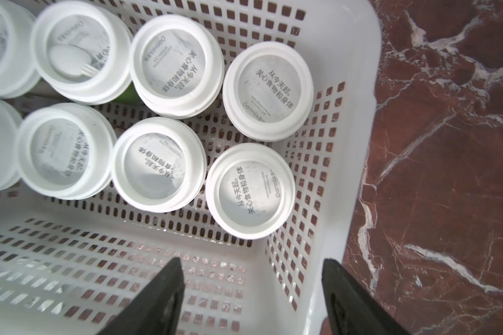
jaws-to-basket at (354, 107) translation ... Right: 6.7 cm, up: 5.8 cm and forward: 6.8 cm
